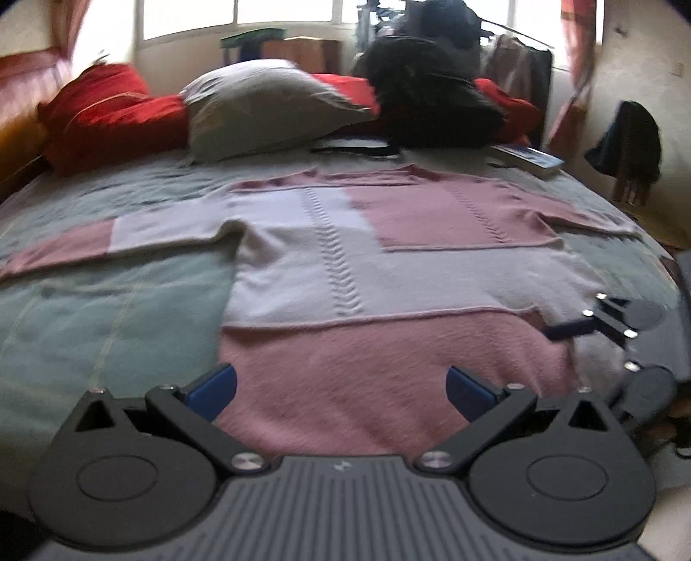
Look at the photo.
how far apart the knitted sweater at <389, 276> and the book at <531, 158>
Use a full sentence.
A straight line from the knitted sweater at <389, 276> to the book at <531, 158> would be 79.9 cm long.
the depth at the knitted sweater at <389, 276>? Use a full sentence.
The distance between the lens and the knitted sweater at <389, 276> is 30.6 cm.
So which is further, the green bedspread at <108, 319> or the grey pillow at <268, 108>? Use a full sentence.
As for the green bedspread at <108, 319> and the grey pillow at <268, 108>, the farther away is the grey pillow.
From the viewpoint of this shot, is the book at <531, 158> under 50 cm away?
No
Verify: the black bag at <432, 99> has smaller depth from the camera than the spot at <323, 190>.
No
